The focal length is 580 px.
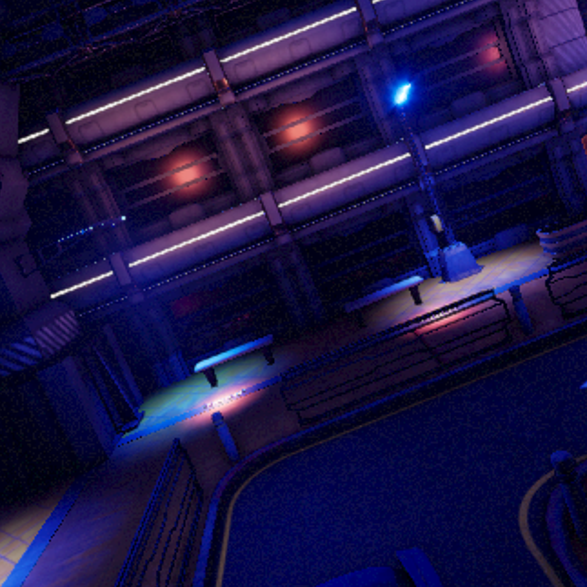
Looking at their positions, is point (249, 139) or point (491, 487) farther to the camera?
point (249, 139)

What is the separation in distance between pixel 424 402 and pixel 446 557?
4.41 m

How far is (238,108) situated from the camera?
1829 centimetres

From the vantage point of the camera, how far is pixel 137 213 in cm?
1937

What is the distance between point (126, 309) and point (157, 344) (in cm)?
155

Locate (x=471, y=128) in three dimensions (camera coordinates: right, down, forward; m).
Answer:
(5.64, -5.27, 17.78)

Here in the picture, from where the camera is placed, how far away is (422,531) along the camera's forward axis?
8.23 m

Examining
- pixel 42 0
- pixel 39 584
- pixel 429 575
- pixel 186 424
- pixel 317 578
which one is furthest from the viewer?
pixel 42 0

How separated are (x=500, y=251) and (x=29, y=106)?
635 inches

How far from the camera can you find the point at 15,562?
39.3 feet

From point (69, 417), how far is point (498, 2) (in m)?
17.6

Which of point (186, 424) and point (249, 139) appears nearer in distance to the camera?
point (186, 424)

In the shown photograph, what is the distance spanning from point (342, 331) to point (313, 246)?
343 cm

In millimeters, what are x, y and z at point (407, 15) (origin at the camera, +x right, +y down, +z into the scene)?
(3581, -8693, 17356)

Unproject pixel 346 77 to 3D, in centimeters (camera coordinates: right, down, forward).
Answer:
(175, -714, 1851)

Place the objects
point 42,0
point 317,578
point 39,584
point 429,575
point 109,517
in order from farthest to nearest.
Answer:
point 42,0
point 109,517
point 39,584
point 317,578
point 429,575

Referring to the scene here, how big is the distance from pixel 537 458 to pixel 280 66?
13.7 m

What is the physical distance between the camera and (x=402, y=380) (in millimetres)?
12715

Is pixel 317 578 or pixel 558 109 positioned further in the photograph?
pixel 558 109

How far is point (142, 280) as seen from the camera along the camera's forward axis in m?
18.7

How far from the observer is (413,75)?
18577mm

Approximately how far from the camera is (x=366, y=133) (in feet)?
62.3

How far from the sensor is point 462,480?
8914 millimetres
